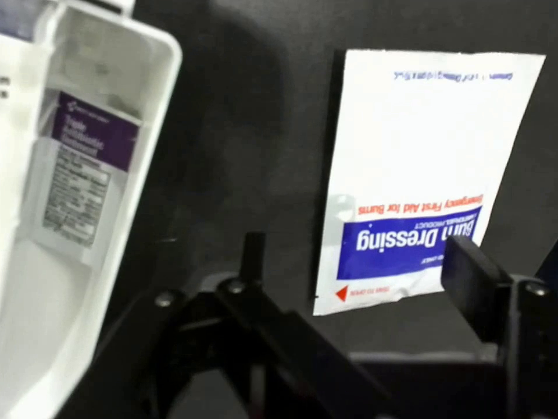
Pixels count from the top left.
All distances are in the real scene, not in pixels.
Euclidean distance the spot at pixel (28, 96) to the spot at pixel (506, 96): 8 in.
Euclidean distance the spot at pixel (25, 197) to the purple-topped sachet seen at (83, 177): 1 in.
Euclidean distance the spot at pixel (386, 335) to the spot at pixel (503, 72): 6 in.
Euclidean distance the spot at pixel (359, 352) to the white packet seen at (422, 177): 5 in.
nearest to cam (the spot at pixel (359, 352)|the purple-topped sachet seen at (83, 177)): The purple-topped sachet seen at (83, 177).
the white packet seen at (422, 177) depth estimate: 9 in.
